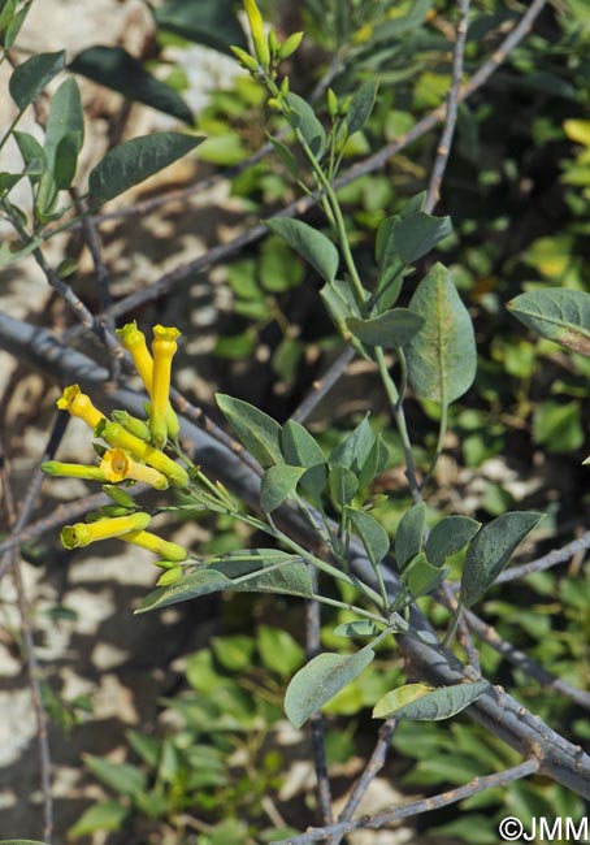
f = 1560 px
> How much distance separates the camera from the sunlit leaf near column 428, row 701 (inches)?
I'd estimate 17.4 in.
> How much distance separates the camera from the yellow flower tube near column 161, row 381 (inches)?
I'd estimate 18.7 in.
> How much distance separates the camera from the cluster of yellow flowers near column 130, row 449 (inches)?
I'd estimate 18.1 in.
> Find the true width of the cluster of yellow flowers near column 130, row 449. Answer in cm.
I'd say 4.3 cm.
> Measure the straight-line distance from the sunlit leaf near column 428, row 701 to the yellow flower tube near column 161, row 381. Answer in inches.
Around 4.9 in.
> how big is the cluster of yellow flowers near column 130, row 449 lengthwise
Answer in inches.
Probably 2.5 in.
